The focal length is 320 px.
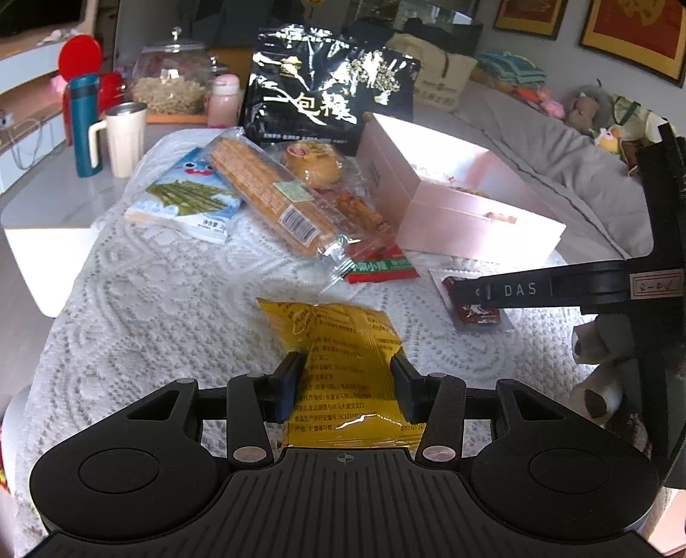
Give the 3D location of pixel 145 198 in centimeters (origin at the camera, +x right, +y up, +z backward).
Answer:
(-15.9, 6.8, -21.6)

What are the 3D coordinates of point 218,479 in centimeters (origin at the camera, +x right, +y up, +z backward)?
(-2.4, -3.8, -5.0)

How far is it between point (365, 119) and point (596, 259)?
641 millimetres

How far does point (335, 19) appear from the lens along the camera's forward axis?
95.97 inches

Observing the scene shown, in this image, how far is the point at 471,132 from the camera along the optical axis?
4.384 ft

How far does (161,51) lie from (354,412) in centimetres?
105.7

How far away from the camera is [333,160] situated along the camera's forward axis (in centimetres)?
29.6

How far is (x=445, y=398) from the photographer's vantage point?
0.279ft

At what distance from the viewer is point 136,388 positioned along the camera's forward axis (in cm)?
13.2

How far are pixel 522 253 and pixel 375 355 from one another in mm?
249

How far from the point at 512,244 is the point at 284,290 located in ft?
0.762

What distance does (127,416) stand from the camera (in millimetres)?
65

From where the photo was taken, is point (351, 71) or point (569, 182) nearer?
point (351, 71)

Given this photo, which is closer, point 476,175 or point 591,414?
point 591,414

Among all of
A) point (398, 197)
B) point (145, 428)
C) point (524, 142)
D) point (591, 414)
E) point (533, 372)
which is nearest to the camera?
point (145, 428)

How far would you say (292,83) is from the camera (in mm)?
326

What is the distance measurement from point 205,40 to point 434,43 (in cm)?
126.0

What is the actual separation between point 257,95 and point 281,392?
344 millimetres

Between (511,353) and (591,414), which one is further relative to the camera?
(511,353)

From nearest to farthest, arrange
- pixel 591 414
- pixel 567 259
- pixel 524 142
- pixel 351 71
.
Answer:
pixel 591 414, pixel 351 71, pixel 567 259, pixel 524 142

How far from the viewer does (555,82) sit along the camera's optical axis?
122.2 centimetres

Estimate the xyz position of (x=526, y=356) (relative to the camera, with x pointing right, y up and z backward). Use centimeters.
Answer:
(14.4, -5.7, -22.0)

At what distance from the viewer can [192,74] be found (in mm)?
772
